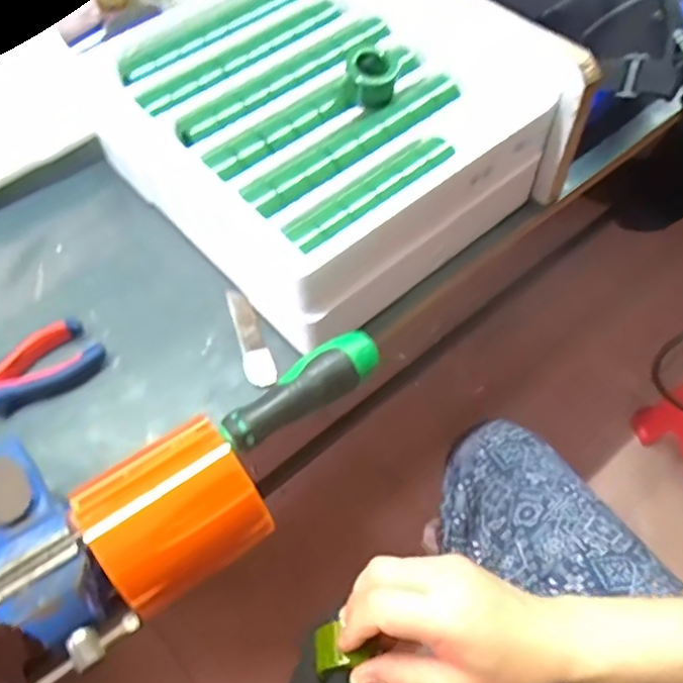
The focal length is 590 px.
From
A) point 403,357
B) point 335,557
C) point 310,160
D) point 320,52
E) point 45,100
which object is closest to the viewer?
point 310,160

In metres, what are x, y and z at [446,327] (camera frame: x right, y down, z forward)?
(0.226, -0.028, 1.298)

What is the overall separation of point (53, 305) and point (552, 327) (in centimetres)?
108.3

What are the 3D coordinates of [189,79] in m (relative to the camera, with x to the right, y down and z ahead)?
(-0.126, -0.217, 0.502)

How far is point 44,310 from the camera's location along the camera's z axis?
1.601 ft

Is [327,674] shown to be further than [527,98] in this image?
No

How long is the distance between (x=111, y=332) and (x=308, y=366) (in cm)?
21.1

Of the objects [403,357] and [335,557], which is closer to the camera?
[335,557]

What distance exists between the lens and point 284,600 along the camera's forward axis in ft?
3.642

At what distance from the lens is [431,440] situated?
128.8 cm

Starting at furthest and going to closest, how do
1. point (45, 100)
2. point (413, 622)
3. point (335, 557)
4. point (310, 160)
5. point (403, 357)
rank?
1. point (403, 357)
2. point (335, 557)
3. point (45, 100)
4. point (310, 160)
5. point (413, 622)

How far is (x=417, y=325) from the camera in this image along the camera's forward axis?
1.288 meters

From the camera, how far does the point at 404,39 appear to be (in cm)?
52.7

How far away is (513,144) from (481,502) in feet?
1.122

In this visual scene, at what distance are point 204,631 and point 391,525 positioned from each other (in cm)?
43.1

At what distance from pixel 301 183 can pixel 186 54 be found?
199mm

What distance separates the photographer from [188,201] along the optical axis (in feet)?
1.552

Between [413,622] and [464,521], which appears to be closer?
[413,622]

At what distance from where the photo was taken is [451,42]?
50.2cm

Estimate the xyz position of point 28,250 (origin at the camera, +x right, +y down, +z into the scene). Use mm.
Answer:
(-277, -81, 523)

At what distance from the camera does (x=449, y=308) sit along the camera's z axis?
1292 millimetres

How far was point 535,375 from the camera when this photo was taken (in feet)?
4.600

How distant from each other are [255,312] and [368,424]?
839 millimetres
